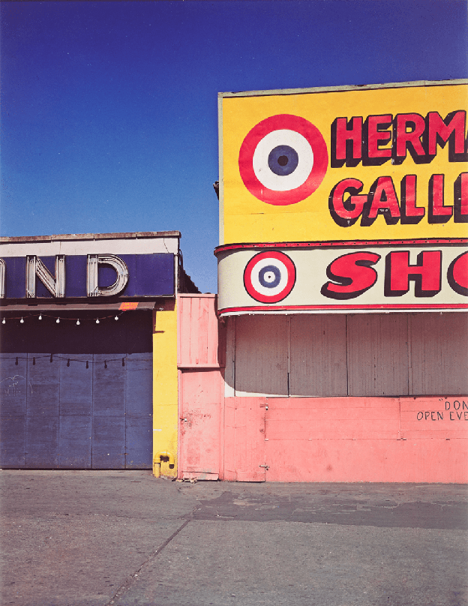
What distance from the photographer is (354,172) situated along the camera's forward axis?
1223 centimetres

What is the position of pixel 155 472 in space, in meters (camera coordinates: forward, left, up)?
(13.45, 2.01, -4.33)

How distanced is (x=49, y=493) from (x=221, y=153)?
28.8 feet

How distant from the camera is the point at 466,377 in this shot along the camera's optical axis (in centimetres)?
1280

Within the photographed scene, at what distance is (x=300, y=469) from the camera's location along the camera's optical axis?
12812mm

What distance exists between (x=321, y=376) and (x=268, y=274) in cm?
306

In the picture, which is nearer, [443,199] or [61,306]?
[443,199]

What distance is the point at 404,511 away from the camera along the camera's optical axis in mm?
10211

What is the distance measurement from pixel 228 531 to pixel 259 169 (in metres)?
7.97

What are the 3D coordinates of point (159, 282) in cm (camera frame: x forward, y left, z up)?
(1409, 200, 55)

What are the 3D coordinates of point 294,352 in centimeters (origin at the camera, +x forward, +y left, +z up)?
(1310, -151, -124)

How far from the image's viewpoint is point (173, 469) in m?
13.4

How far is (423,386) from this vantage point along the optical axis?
12.9m

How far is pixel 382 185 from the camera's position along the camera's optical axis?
1212 cm

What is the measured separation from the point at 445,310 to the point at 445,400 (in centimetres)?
263

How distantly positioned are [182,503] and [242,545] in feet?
10.0

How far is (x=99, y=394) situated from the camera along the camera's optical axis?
14352 mm

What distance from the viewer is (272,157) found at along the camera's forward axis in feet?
41.2

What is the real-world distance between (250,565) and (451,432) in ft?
24.1

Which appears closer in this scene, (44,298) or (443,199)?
(443,199)
